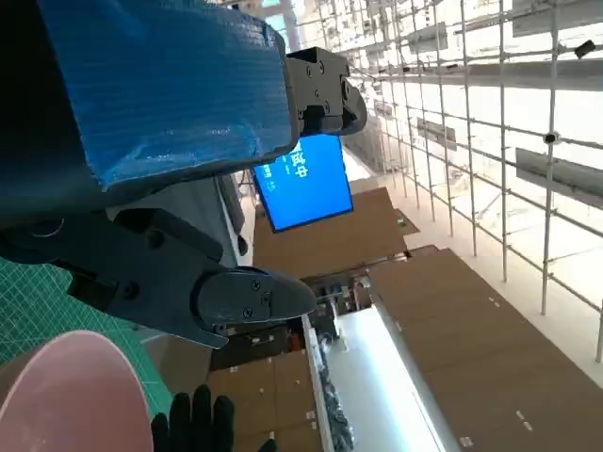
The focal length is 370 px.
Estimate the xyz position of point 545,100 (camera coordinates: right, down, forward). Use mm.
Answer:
(1978, -1032, 2947)

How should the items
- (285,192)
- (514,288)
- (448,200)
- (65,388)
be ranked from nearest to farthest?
(65,388) → (285,192) → (514,288) → (448,200)

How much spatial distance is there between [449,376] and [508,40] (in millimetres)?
2810

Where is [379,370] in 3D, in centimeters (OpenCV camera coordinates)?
(64.8, 117.2, 303.1)

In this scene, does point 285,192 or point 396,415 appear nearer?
point 285,192

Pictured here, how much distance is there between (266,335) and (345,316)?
94.7 cm

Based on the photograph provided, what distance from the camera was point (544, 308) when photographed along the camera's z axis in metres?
3.175

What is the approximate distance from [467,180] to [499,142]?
2.483ft

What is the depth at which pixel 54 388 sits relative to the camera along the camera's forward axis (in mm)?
326

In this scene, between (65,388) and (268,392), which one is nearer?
(65,388)

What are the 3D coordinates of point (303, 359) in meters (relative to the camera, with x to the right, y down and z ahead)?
(0.025, 0.988, 2.782)

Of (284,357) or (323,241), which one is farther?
(323,241)

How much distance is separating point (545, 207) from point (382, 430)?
7.600 ft

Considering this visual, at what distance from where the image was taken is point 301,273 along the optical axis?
4117 millimetres

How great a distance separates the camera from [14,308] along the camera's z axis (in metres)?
0.350

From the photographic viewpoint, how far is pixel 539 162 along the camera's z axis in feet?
10.280

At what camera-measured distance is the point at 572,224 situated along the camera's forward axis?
3.005 meters

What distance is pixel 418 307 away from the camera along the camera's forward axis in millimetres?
3257

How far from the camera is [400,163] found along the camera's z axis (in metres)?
5.285

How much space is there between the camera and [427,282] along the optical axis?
355.9 cm

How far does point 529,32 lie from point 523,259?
202.6 cm

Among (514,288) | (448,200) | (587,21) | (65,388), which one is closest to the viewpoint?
(65,388)

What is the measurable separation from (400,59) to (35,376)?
16.267ft
